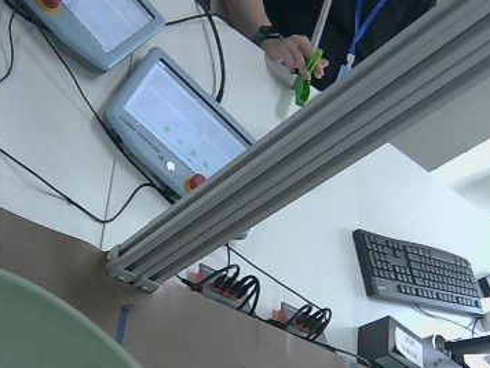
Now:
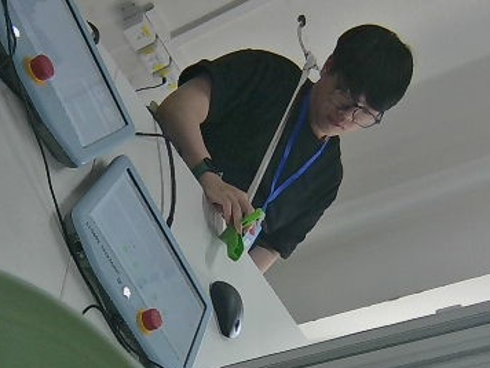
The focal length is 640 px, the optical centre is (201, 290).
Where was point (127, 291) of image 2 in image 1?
[171, 165]
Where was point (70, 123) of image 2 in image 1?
[91, 35]
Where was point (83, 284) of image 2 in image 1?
[132, 169]
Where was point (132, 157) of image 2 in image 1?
[167, 46]
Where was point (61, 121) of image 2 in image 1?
[81, 37]
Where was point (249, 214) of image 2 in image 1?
[311, 57]
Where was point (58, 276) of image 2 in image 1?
[107, 168]
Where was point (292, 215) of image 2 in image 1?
hidden
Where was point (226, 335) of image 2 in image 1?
hidden
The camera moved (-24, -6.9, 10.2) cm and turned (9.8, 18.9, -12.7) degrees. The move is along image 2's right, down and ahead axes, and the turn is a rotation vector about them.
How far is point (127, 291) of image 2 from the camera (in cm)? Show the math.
Same point in image 1: (171, 165)
Lens distortion: small
Without the rotation = (171, 165) rotated by (-9.8, -18.9, 12.7) degrees = (-30, 244)
Parallax in x = -30 - 127 = -157 px
Pixels from centre = -30 - 201 = -231 px
Depth = (focal length · move right - pixels from centre · move ahead) / parallax = (640 · (-24) - (-231) · 10.2) / (-157) = (-15360 - (-2356.2)) / (-157) = -13003.8 / (-157) = 82.8 cm
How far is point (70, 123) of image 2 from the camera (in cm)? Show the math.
Same point in image 1: (91, 35)
Lens distortion: small
Without the rotation = (91, 35) rotated by (-9.8, -18.9, 12.7) degrees = (-80, 93)
Parallax in x = -80 - 70 = -150 px
Pixels from centre = -80 - 201 = -281 px
Depth = (focal length · move right - pixels from centre · move ahead) / parallax = (640 · (-24) - (-281) · 10.2) / (-150) = (-15360 - (-2866.2)) / (-150) = -12493.8 / (-150) = 83.3 cm
